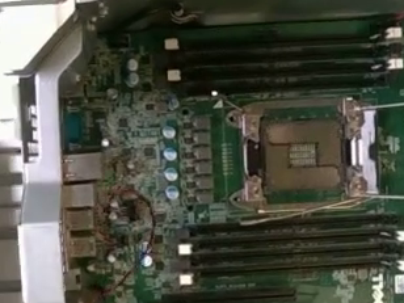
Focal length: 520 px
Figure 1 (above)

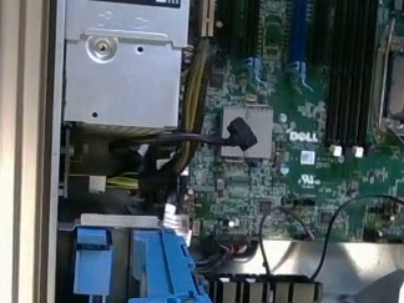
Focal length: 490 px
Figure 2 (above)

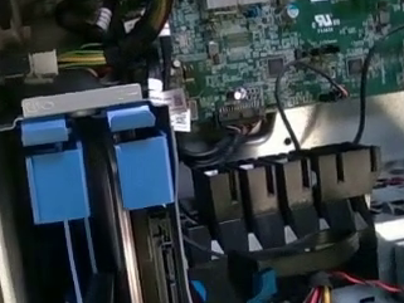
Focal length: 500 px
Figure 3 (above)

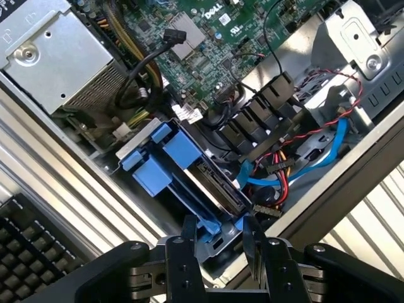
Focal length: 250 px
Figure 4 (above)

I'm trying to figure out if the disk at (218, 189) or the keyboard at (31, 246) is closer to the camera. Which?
the disk

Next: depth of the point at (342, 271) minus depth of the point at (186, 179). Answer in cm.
approximately -16.2 cm

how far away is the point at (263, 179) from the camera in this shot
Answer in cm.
approximately 26.9 cm

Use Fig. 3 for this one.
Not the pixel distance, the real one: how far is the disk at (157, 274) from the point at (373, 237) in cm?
approximately 14.1 cm

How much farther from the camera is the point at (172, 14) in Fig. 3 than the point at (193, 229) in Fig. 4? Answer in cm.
19.8 cm

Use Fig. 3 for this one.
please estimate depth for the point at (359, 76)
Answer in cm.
approximately 37.0 cm

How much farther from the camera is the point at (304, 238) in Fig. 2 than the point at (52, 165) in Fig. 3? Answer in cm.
27.0 cm

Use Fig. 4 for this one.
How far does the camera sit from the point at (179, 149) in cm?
approximately 20.5 cm

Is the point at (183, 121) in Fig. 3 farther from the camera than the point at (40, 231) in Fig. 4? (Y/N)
N

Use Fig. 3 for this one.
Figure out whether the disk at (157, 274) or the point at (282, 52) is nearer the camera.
the disk at (157, 274)

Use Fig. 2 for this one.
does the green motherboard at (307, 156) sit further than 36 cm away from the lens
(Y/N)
Y

